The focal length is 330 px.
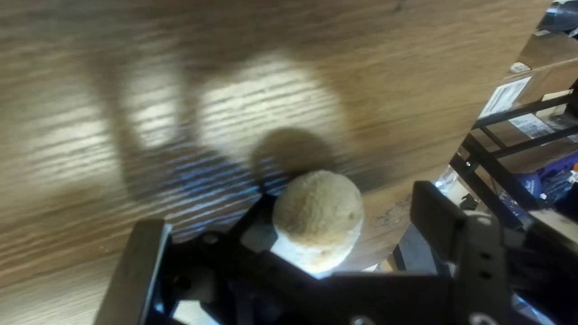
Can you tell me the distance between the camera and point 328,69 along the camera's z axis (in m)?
0.108

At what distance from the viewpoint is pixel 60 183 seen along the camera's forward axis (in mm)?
104

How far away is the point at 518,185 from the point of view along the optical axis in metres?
0.941

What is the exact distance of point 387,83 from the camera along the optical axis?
0.122 m

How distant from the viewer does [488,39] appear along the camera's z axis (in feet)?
0.407

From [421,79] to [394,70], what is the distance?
1.6 centimetres

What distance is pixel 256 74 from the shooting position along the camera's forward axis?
9.9cm

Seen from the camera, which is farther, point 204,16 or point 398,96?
point 398,96

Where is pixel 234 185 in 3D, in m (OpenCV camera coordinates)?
(-0.023, 0.009, 0.137)

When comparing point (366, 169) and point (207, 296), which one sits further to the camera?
point (366, 169)

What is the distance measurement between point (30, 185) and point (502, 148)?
1.241 metres

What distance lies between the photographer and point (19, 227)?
0.112 metres

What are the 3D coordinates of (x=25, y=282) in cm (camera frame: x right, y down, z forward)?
(-10.9, 4.9, 13.7)

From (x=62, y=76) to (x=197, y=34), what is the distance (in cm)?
3.3

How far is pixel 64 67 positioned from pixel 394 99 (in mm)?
108

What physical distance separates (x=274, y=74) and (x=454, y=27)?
0.065 meters

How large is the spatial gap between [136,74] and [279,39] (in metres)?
0.039

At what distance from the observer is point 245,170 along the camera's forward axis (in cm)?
13.2

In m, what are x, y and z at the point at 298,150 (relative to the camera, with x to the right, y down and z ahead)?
(0.003, -0.005, 0.134)

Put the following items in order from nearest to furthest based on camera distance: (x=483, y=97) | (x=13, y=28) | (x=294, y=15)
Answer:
(x=13, y=28)
(x=294, y=15)
(x=483, y=97)

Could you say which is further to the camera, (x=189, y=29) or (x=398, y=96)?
(x=398, y=96)

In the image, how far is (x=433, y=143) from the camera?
0.168 meters

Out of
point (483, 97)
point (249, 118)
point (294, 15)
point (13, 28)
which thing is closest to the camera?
point (13, 28)
